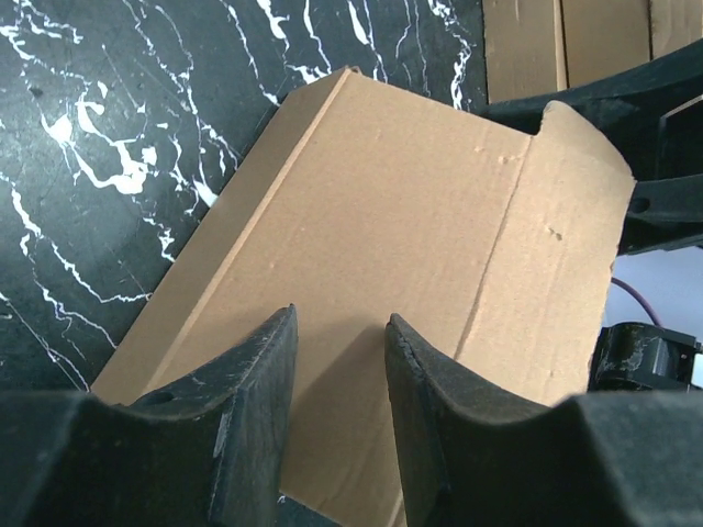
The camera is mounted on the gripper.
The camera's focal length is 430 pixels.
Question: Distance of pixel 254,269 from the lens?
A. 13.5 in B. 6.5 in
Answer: B

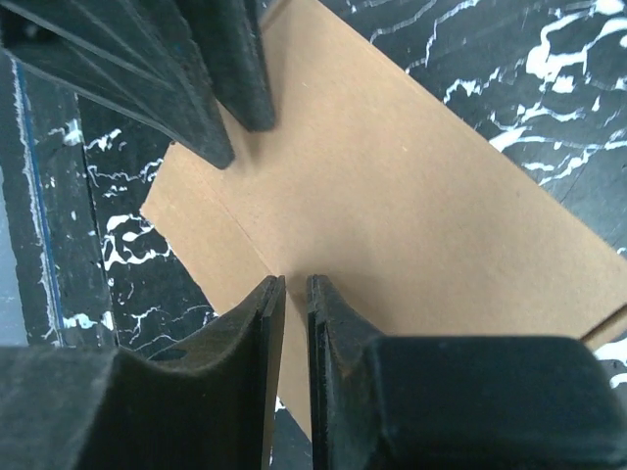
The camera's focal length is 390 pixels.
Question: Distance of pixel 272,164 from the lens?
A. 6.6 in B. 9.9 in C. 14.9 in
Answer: A

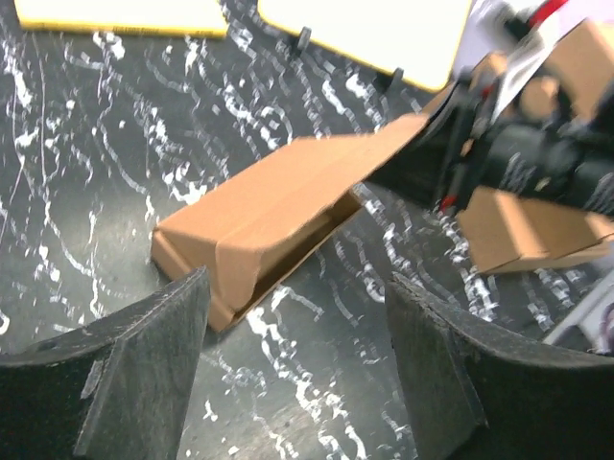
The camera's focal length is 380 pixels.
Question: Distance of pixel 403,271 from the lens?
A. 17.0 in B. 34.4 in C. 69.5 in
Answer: A

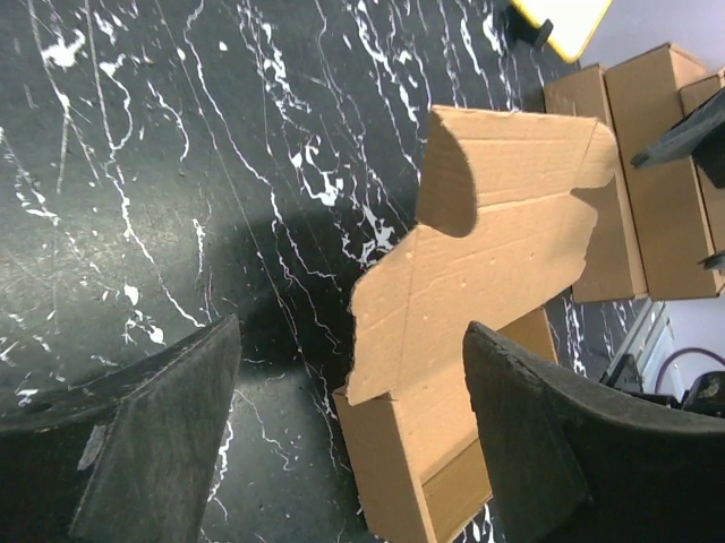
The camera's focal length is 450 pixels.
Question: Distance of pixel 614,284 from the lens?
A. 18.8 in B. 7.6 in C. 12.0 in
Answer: A

